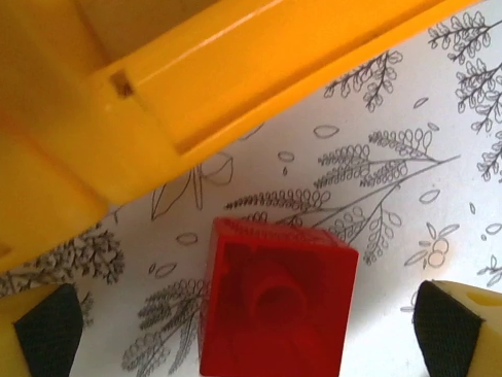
<question>What move in the gripper's own frame would carry the fingertips to the red lego at pixel column 282, row 280 in mm?</question>
<answer>Shift 8 millimeters to the right, 8 millimeters up and 2 millimeters back.</answer>
